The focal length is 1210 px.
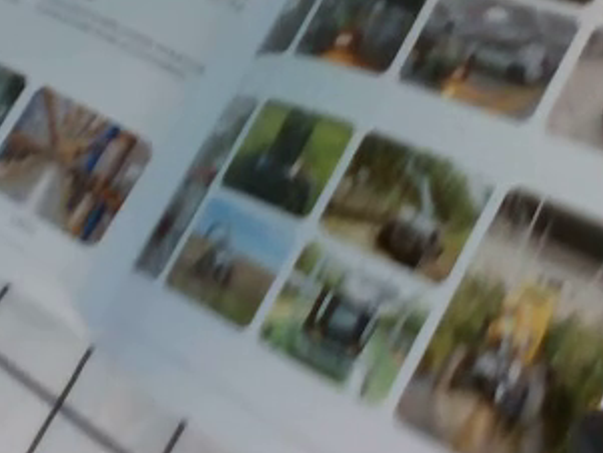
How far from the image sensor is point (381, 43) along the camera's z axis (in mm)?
331

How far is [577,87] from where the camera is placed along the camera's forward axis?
11.63 inches

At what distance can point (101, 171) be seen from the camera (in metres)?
0.41

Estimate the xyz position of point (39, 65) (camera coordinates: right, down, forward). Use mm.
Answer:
(-96, -59, 440)

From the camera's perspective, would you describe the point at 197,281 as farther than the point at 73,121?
No

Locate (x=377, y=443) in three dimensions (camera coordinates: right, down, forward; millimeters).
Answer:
(18, 50, 286)

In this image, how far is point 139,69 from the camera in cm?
41.8

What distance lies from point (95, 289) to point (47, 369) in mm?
33

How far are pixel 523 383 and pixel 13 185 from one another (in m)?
0.21

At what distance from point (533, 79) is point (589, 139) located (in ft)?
0.08

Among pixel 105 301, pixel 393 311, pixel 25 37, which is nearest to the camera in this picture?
pixel 393 311

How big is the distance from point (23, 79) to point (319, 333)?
0.632ft

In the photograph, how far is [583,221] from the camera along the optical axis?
282 millimetres

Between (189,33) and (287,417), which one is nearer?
(287,417)

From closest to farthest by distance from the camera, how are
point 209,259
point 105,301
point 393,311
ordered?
point 393,311
point 209,259
point 105,301

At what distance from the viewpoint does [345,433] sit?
0.951 ft

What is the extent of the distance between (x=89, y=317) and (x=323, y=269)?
117mm

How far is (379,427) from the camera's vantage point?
288 millimetres

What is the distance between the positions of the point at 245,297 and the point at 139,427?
0.268 ft

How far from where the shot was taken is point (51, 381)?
40.2 cm

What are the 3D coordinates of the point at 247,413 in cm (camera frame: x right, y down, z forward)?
(-1.4, 4.7, 30.5)

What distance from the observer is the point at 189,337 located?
0.33 metres

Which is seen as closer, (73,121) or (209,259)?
(209,259)
